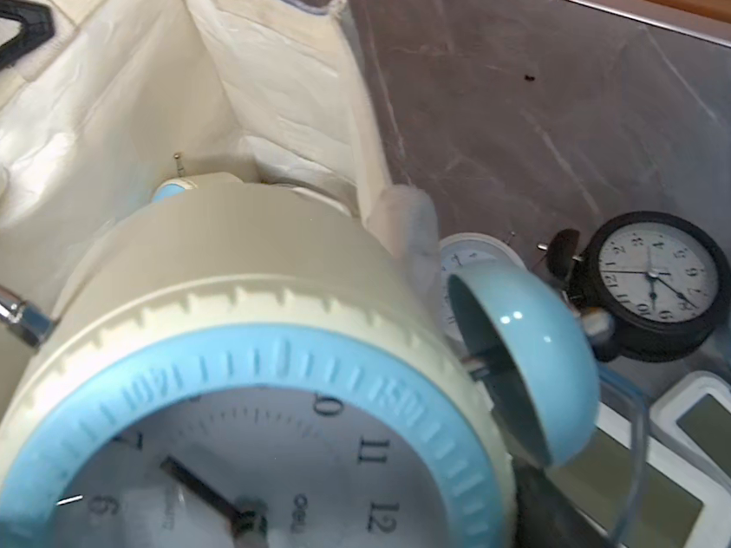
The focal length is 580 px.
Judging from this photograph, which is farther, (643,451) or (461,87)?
(461,87)

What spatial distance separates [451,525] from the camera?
0.09 metres

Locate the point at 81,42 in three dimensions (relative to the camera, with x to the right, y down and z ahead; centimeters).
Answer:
(-15.1, -11.5, 27.6)

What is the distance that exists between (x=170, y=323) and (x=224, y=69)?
1.133 ft

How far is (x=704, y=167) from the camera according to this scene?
0.51 m

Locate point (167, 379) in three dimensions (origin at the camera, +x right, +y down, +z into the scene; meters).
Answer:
(-0.025, 0.012, 0.071)

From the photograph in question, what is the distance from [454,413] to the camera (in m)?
0.08

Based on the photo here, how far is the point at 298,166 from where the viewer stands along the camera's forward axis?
0.44m

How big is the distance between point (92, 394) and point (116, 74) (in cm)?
28.2

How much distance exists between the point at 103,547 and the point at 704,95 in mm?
573

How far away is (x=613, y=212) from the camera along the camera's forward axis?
1.641 ft

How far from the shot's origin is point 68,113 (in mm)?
289

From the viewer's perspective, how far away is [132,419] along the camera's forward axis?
0.235ft

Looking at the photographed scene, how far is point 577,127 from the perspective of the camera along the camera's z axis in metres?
0.53

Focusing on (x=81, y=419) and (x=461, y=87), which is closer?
(x=81, y=419)

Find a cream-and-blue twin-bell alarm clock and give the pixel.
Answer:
[245,455]

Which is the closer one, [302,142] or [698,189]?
[302,142]

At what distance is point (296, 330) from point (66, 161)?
0.941 ft
